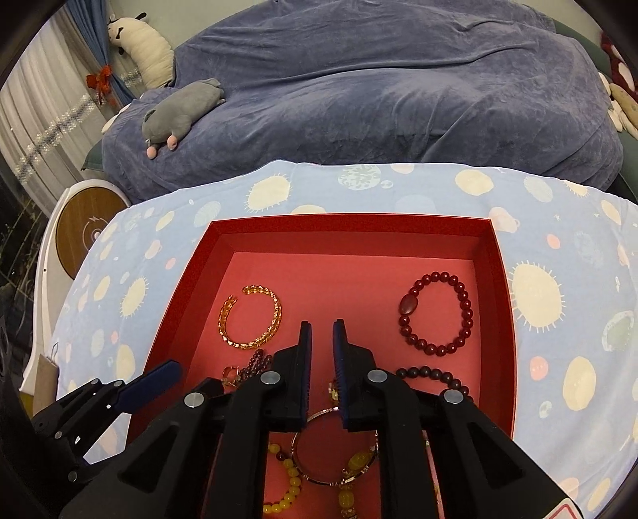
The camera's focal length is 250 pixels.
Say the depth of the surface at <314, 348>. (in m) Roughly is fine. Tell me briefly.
Close to 0.18 m.
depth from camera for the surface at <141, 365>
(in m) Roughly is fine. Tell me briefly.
About 0.20 m from the camera.
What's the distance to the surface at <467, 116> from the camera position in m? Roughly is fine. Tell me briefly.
Roughly 0.49 m.
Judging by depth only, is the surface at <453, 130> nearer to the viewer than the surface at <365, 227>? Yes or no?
no
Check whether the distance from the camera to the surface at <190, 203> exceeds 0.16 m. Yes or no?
yes
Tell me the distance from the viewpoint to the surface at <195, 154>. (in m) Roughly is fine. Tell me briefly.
I'd estimate 0.74 m.
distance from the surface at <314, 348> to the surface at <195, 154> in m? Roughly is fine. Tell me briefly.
I get 0.85 m.
